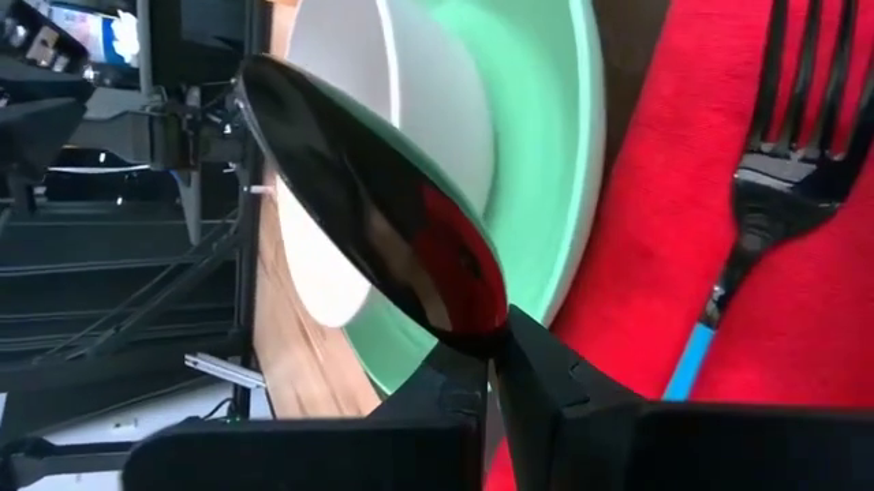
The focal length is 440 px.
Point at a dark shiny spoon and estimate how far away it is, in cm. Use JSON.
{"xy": [369, 205], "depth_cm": 7.5}
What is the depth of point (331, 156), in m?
0.074
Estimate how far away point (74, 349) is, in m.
0.654
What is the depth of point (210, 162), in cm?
64.3
